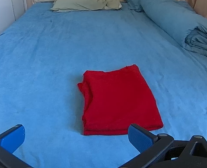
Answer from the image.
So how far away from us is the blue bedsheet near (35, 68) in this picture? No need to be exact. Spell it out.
twenty-four inches

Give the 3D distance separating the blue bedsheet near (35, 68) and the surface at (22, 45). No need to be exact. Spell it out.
eleven inches

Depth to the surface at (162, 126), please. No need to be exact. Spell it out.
seventeen inches

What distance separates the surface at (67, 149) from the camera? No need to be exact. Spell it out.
fourteen inches

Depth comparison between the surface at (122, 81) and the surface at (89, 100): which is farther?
the surface at (122, 81)

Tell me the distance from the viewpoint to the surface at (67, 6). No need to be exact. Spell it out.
fifty-three inches

